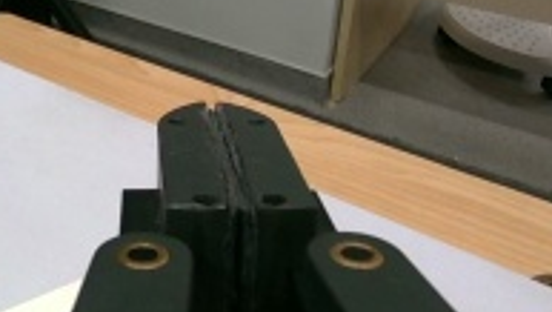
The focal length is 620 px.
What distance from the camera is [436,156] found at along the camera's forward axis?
1.52 m

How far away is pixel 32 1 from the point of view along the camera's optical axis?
5.090ft

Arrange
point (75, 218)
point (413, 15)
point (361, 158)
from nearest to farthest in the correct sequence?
1. point (75, 218)
2. point (361, 158)
3. point (413, 15)

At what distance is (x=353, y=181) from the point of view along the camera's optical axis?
1.412ft

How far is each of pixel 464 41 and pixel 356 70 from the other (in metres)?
0.35

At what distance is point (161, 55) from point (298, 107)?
44.3 cm

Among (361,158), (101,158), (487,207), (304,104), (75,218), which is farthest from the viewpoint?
(304,104)

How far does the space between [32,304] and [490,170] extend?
134.7 centimetres

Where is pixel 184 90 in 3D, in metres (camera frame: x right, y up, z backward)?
(-0.076, 0.054, -0.507)

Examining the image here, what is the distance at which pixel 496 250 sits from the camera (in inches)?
15.46

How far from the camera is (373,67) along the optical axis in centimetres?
183.2

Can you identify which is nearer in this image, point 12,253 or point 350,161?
point 12,253

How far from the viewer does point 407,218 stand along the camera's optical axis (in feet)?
1.33

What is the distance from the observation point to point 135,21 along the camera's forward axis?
1787 mm

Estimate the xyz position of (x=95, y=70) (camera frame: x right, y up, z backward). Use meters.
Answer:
(-0.157, 0.075, -0.524)

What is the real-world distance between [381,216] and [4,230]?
8.45 inches

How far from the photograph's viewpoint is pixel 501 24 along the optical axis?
1.85 metres

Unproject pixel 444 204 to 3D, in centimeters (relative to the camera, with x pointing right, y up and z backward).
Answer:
(10.3, -3.0, -42.3)

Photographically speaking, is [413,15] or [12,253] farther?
[413,15]

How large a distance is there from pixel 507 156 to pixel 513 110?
0.21 m

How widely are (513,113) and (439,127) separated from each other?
0.22 metres

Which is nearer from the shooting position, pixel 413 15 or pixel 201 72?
pixel 201 72

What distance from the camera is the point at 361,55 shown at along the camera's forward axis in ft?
5.61
